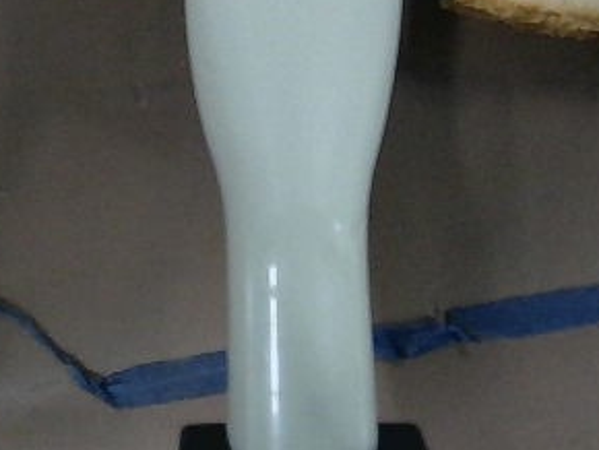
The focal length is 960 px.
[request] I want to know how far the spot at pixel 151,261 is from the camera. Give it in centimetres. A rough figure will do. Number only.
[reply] 23
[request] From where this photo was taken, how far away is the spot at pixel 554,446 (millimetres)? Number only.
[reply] 249
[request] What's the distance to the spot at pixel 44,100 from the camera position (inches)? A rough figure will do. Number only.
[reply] 9
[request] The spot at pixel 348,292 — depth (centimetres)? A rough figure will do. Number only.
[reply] 16
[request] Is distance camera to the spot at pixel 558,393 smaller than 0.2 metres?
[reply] No.
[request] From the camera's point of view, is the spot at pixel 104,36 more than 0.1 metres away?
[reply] Yes.
